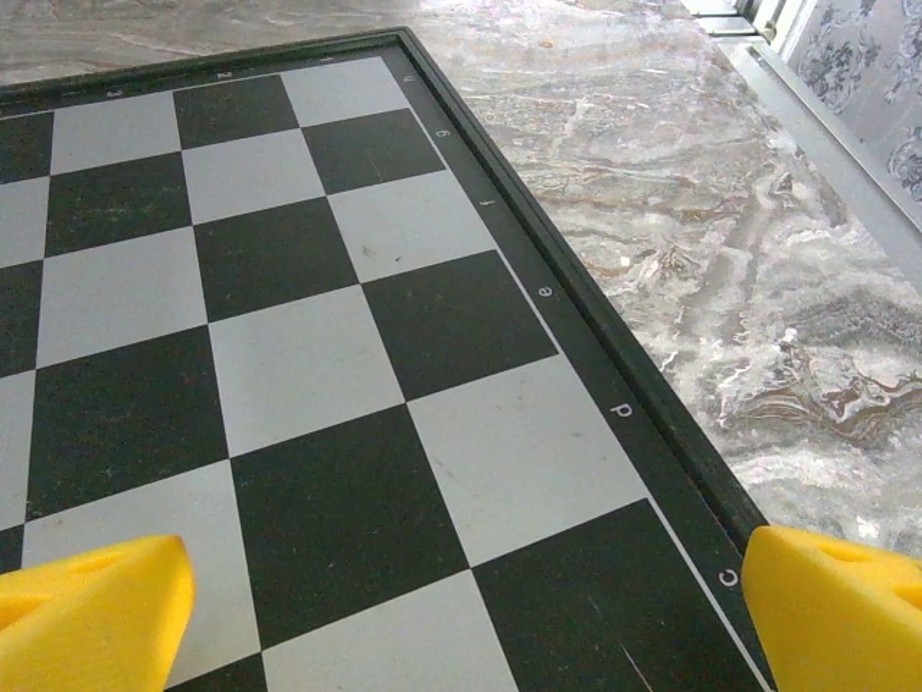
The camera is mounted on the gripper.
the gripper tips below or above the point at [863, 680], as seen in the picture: above
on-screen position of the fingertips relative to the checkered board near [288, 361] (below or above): below
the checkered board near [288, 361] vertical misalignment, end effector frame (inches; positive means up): 0.4
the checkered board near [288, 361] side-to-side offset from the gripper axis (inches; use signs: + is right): -1.7
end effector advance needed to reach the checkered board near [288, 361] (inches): 2.0
